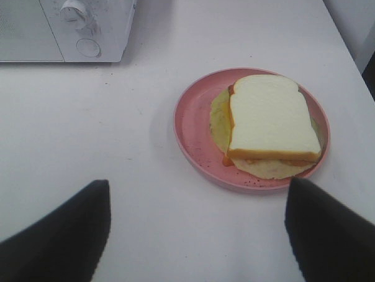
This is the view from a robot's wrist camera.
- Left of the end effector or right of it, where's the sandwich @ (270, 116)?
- Right, as far as I can tell.
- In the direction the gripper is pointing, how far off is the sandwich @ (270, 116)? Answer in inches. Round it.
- Roughly 10 in ahead of the tips.
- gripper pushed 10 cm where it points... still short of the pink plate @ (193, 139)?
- Yes.
